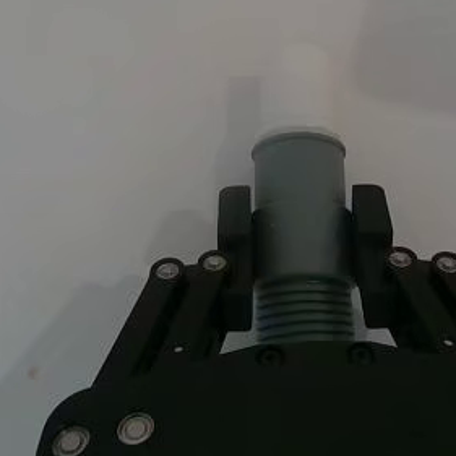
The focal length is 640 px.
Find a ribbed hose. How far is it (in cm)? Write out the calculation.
Location: (297, 310)
Edge pixels: (257, 312), (351, 307)
Size in pixels = sqrt((351 - 257)^2 + (312 - 307)^2) = 94 px
Actual size ≈ 2.2 cm
Distance = focal length * actual size / size in pixels = 640 * 2.2 / 94 = 15.0 cm
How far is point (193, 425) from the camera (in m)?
0.099
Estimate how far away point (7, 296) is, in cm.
17.1
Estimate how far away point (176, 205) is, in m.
0.185
